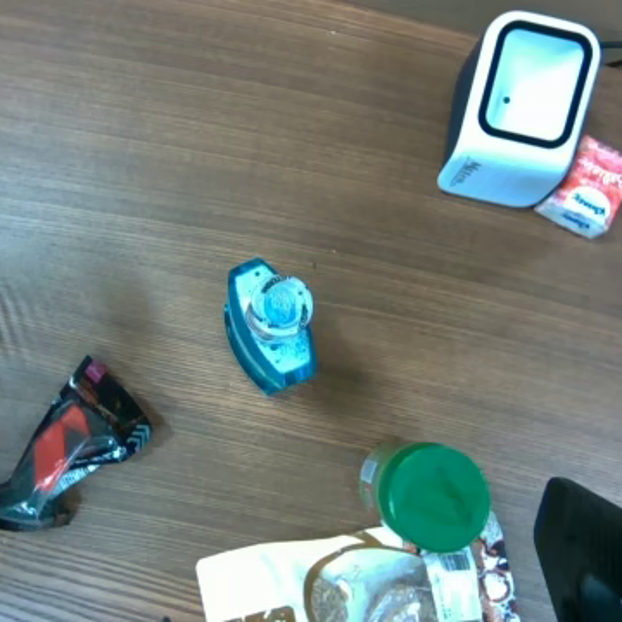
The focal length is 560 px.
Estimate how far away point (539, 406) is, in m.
0.449
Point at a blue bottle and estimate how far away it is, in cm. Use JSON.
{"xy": [270, 325], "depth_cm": 27.2}
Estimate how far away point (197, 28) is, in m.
0.498
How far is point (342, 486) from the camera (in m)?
0.429
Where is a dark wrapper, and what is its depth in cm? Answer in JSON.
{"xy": [66, 451], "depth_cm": 39.4}
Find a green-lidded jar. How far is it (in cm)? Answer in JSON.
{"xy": [431, 495], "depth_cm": 35.0}
